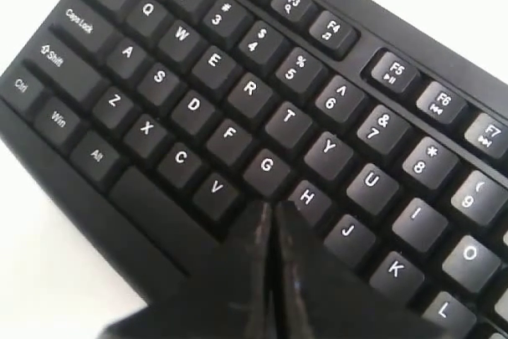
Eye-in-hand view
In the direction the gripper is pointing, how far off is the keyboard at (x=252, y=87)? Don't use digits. Six centimetres
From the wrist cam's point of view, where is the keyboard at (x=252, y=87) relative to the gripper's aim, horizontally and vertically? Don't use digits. Left one centimetre, up four centimetres
